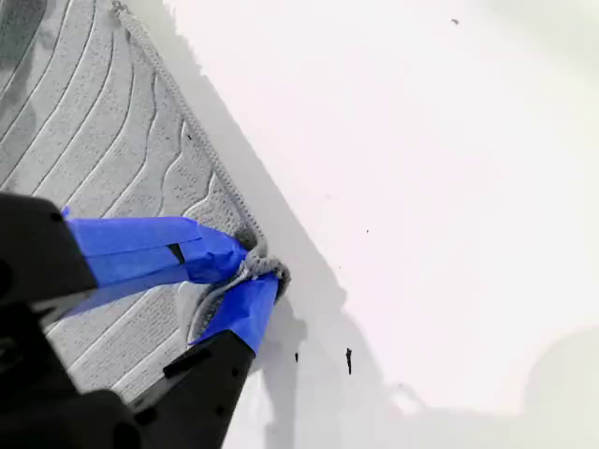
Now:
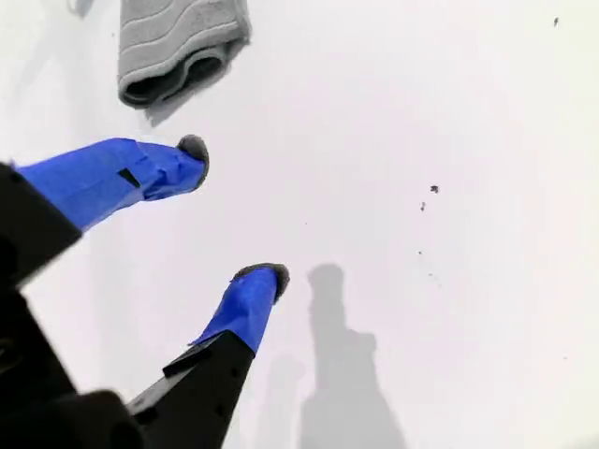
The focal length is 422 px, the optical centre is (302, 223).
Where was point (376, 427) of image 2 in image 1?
out of view
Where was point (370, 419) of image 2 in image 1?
out of view
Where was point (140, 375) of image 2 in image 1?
out of view
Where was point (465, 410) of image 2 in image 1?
out of view
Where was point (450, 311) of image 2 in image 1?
out of view
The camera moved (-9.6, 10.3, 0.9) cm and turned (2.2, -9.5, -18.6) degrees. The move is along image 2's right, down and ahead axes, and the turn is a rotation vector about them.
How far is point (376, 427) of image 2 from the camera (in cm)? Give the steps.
In image 1: out of view, so can't triangulate
Depth: about 18.1 cm
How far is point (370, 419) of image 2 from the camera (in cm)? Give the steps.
In image 1: out of view, so can't triangulate
Depth: about 18.4 cm
